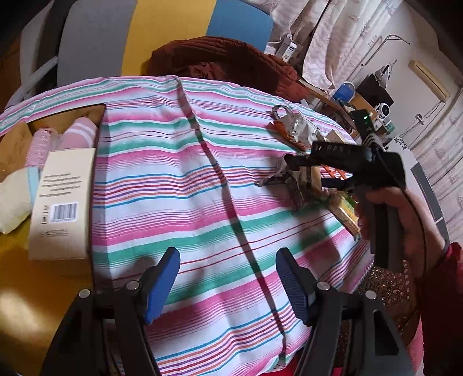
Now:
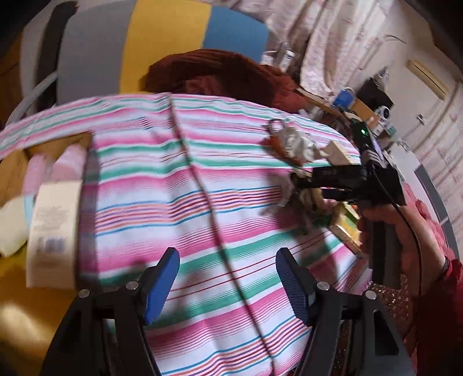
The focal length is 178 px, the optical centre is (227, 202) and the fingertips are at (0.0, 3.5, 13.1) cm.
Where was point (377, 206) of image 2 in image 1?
[379, 188]
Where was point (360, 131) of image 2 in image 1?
[363, 118]
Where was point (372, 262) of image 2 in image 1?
[374, 247]
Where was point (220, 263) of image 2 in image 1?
[233, 236]
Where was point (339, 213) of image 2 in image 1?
[339, 197]
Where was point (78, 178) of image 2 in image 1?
[90, 147]
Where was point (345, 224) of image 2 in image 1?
[345, 207]
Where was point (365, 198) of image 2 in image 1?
[366, 182]
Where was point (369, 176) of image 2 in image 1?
[373, 158]
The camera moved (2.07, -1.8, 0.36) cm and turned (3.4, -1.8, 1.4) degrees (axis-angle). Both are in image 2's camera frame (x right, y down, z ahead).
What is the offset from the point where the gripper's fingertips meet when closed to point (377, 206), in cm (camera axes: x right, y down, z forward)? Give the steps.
Match in image 1: (379, 188)
Lens distortion: too large to triangulate
Depth ≈ 15.7 cm
Right of the camera ≈ 18.0 cm
Down from the camera ≈ 0.5 cm
Offset = (right, down, depth) - fingertips = (18.0, 0.5, 15.7) - (0.0, 3.5, 13.1) = (18.0, -3.0, 2.6) cm
Would the fingertips close on that exact spot? no
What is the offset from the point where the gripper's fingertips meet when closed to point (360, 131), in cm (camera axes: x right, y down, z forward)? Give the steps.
Match in image 1: (363, 118)
Lens distortion: too large to triangulate
Depth ≈ 17.5 cm
Right of the camera ≈ 17.9 cm
Down from the camera ≈ -9.5 cm
Offset = (right, down, depth) - fingertips = (17.9, -9.5, 17.5) - (0.0, 3.5, 13.1) = (17.9, -13.0, 4.4) cm
Would the fingertips close on that exact spot? no
